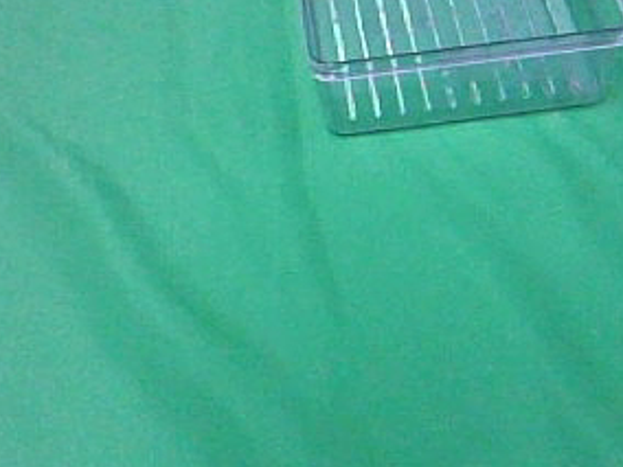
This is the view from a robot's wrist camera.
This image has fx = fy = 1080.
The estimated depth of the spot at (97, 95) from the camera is 47.7 cm.
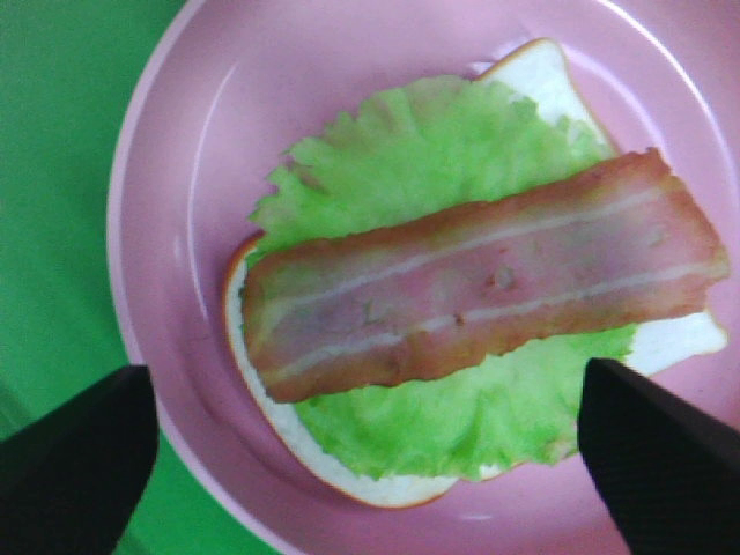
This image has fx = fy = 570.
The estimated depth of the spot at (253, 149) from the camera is 17.7 cm.
